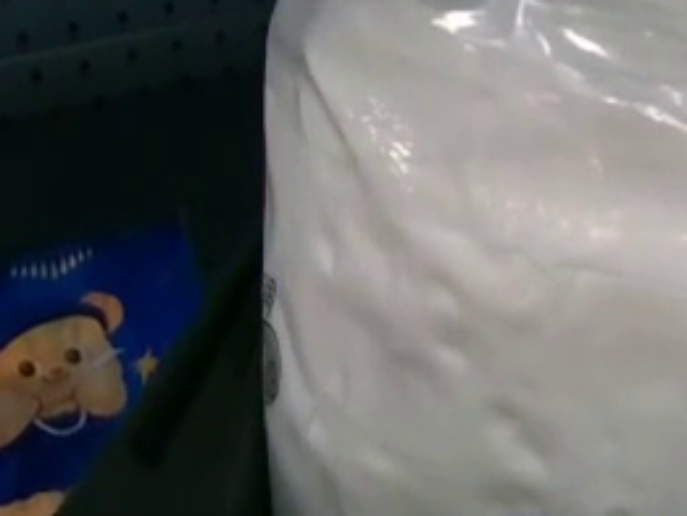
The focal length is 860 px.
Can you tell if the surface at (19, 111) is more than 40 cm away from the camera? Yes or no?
yes
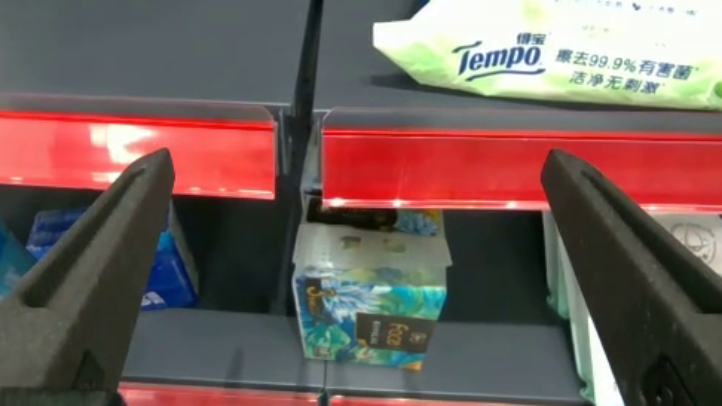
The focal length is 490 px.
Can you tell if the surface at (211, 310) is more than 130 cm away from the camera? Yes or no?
no
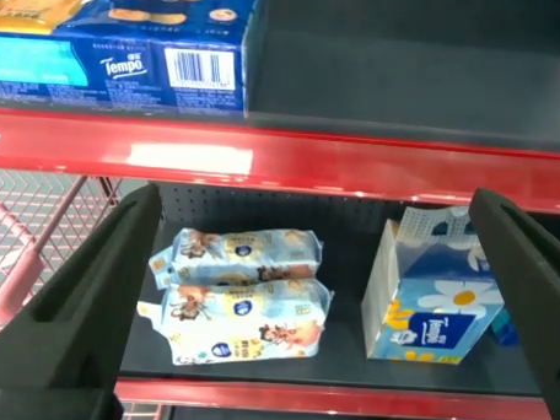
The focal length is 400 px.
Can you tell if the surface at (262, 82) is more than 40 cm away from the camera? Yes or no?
no
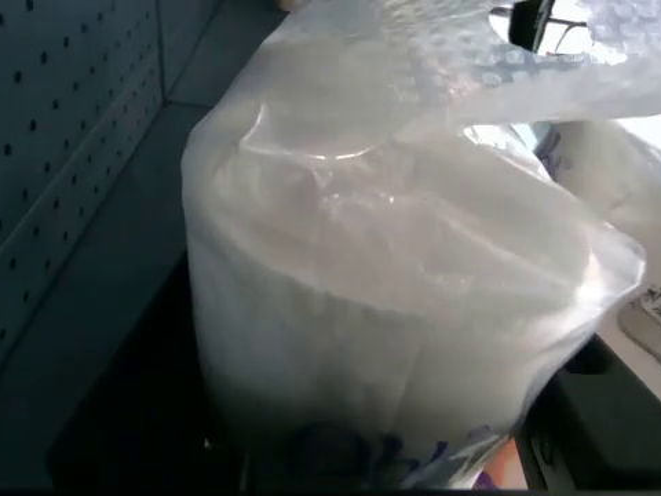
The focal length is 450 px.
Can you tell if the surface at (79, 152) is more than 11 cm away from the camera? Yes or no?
yes
